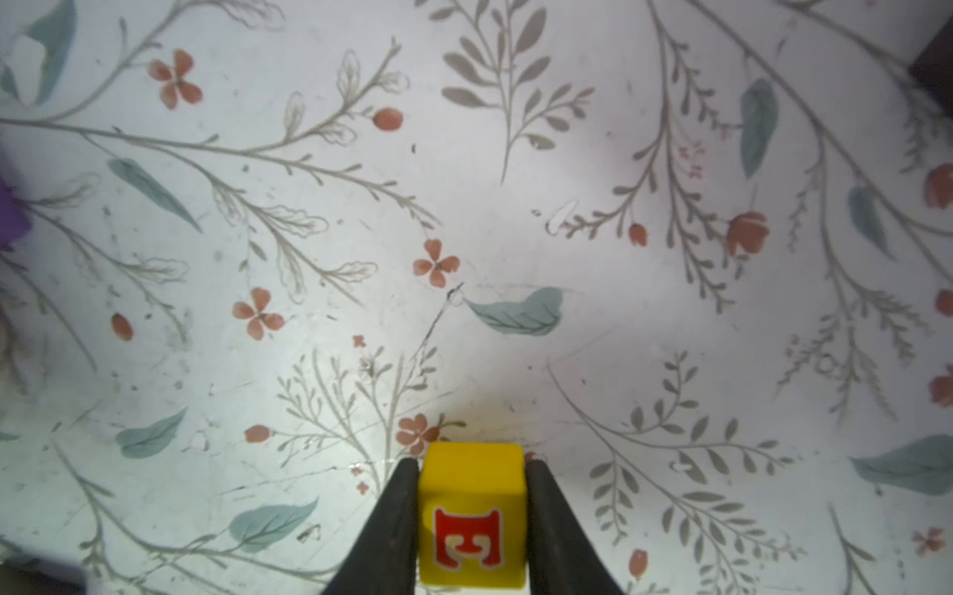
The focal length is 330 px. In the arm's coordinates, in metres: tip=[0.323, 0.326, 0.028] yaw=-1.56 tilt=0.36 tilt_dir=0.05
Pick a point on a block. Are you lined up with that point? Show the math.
Block: pixel (471, 486)
Spot straight below the gripper: (474, 483)
Error right in the image ≈ -0.001 m
Error up in the image ≈ 0.008 m
Image right, in the arm's axes = (cos(yaw), sin(yaw)) = (cos(-1.56), sin(-1.56)) = (0.011, -1.000)
Image up, in the arm's axes = (-sin(yaw), cos(yaw)) = (1.000, 0.011)
Move = error right × image right + error up × image up = -0.001 × (0.011, -1.000) + 0.008 × (1.000, 0.011) = (0.008, 0.001) m
Goal = tip + move = (0.323, 0.326) + (0.008, 0.001) = (0.331, 0.327) m
Distance to move = √(0.008² + 0.001²) = 0.008 m
Lined up (within 0.02 m)? 0.008 < 0.02, so yes
